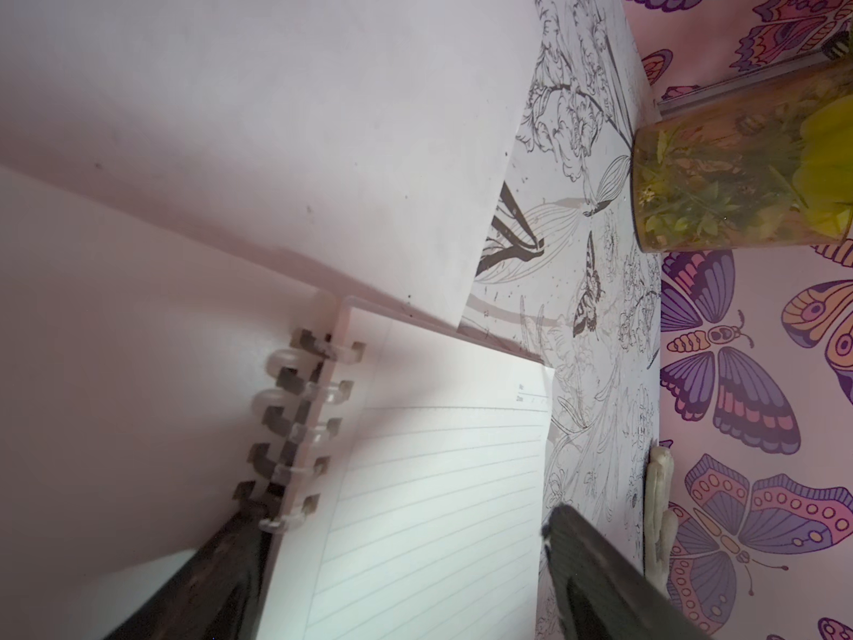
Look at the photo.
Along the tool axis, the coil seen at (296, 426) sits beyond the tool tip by 10 mm.
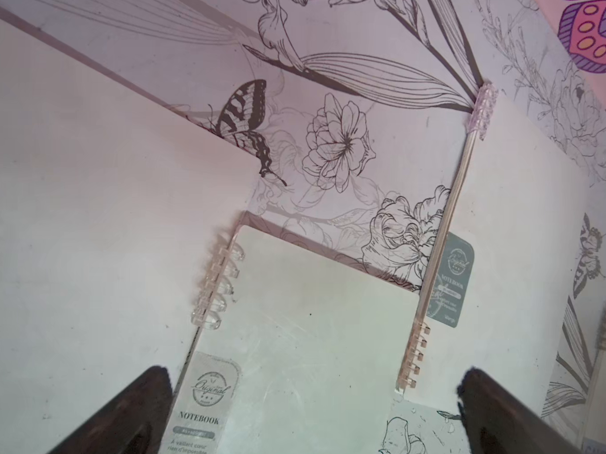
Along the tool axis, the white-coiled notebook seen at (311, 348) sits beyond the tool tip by 83 mm.
